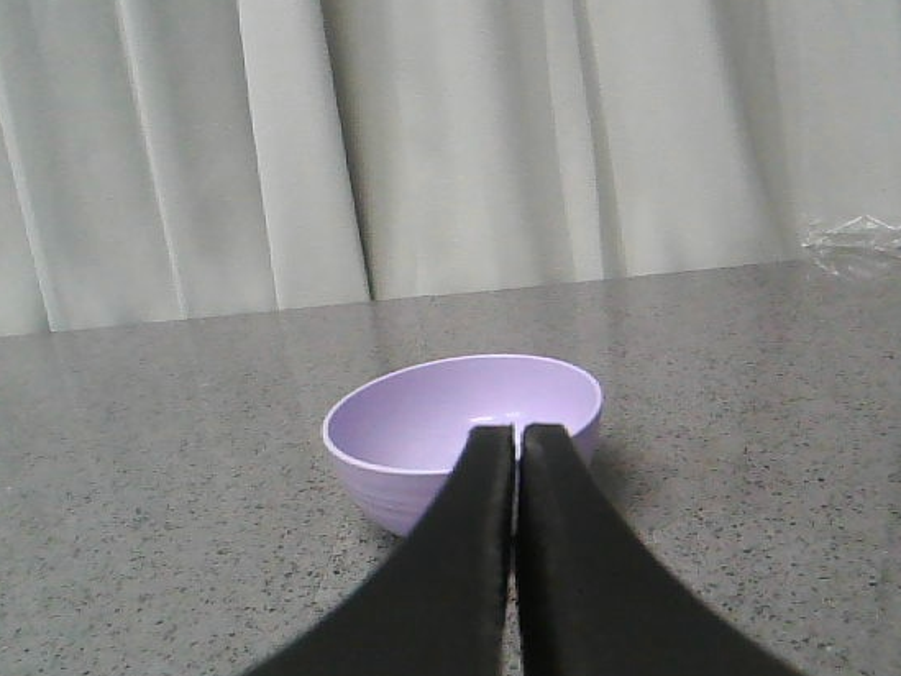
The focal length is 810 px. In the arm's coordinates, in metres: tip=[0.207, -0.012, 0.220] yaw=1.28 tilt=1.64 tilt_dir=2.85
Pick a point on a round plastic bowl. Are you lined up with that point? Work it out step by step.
Round plastic bowl: pixel (394, 433)
Going straight down, the gripper lands: below the image
Error right in the image ≈ -0.072 m
Error up in the image ≈ 0.281 m
Image right, in the arm's axes = (cos(yaw), sin(yaw)) = (cos(1.28), sin(1.28)) = (0.287, 0.958)
Image up, in the arm's axes = (-sin(yaw), cos(yaw)) = (-0.958, 0.287)
Move = error right × image right + error up × image up = -0.072 × (0.287, 0.958) + 0.281 × (-0.958, 0.287) = (-0.290, 0.012) m
New position = tip + move = (0.207, -0.012) + (-0.290, 0.012) = (-0.083, 0.000) m
Length of the move = √((-0.290)² + 0.012²) = 0.290 m
Lined up (within 0.02 m)? 0.290 ≥ 0.02, so no
